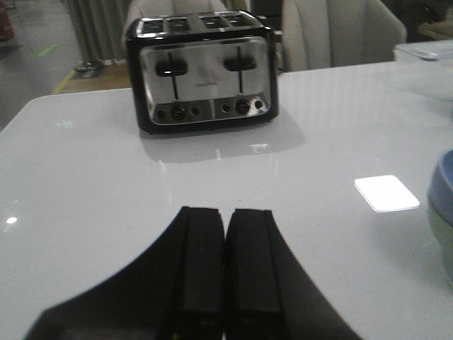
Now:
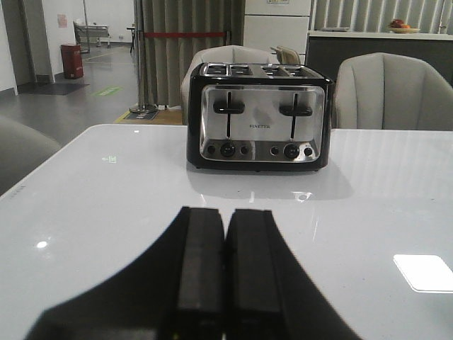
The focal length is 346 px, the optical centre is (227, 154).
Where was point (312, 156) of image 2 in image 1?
[263, 109]
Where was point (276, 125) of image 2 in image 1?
[223, 82]
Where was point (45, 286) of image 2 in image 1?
[12, 282]
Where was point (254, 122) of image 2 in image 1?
[200, 81]
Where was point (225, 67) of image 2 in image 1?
[161, 22]
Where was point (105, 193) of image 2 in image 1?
[58, 175]
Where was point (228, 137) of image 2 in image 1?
[176, 100]
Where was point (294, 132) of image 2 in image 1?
[242, 86]
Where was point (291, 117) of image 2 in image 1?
[237, 72]
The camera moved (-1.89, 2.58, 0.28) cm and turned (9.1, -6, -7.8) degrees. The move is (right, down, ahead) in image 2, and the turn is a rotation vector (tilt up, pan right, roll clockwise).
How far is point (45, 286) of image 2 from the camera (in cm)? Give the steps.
In image 1: (12, 282)
Lens distortion: small
With the camera's turn undone = (12, 282) rotated by (-9.1, 6, 7.8) degrees = (29, 309)
Shift in y = 309 - 286 = 23 px
Pixels from centre = 309 - 154 = 155 px
Depth = (focal length * move down - pixels from centre * move ahead) / shift = (346 * 2.58 - 155 * 0.28) / 23 = (892.68 - 43.4) / 23 = 849.28 / 23 = 36.9 cm
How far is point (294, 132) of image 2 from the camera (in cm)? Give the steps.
In image 1: (242, 86)
Lens distortion: small
With the camera's turn undone = (242, 86) rotated by (-9.1, 6, 7.8) degrees = (283, 146)
Shift in y = 146 - 132 = 14 px
Pixels from centre = 146 - 154 = -8 px
Depth = (focal length * move down - pixels from centre * move ahead) / shift = (346 * 2.58 - (-8) * 0.28) / 14 = (892.68 - (-2.24)) / 14 = 894.92 / 14 = 63.9 cm
